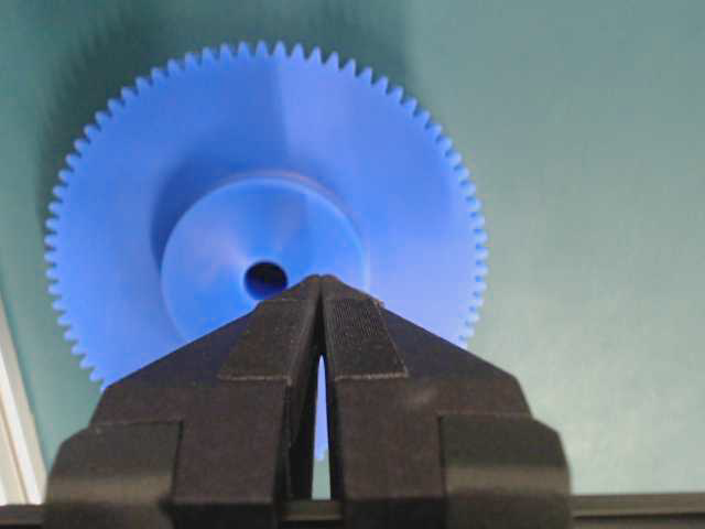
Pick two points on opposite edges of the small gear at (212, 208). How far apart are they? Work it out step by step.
True size ≈ 11.6 cm
Endpoints: (49, 228), (469, 178)
Size in pixels = sqrt((469 - 49)^2 + (228 - 178)^2) = 423 px
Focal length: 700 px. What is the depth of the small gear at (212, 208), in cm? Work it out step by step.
Distance = focal length * true size / size in pixels = 700 * 11.6 / 423 = 19.2 cm
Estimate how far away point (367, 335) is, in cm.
11.8
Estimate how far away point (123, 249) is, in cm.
19.2
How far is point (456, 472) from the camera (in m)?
0.081
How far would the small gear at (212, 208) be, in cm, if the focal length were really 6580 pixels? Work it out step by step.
Distance = focal length * true size / size in pixels = 6580 * 11.6 / 423 = 180.4 cm
